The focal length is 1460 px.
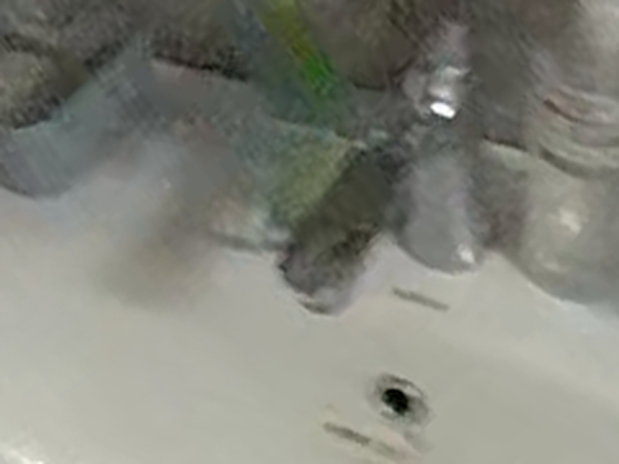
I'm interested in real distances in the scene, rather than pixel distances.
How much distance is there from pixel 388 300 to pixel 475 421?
81mm

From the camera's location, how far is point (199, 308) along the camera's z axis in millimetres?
815

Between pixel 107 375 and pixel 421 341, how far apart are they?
183 millimetres

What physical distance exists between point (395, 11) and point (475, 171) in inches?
3.96

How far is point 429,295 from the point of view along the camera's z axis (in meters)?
0.747

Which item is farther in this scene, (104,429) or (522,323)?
(104,429)

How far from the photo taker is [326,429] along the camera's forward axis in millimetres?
797

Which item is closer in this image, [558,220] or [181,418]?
[558,220]

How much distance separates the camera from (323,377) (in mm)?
792

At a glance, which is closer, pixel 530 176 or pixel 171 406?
pixel 530 176

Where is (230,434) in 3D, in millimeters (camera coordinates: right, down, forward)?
(-42, 110, 821)

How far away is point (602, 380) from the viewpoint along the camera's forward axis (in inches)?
28.84

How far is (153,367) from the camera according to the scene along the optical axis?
0.824m

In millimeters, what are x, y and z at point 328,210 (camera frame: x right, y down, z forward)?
(9, -10, 669)

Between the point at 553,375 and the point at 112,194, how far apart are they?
0.854ft

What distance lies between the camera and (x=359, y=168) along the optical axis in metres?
0.665

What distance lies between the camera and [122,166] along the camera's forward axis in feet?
2.658

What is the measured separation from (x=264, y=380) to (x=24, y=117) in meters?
0.192

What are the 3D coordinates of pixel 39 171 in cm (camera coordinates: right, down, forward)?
(-14.6, -3.4, 81.4)

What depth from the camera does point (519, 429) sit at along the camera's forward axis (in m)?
0.756

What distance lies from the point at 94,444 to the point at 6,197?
0.479 ft
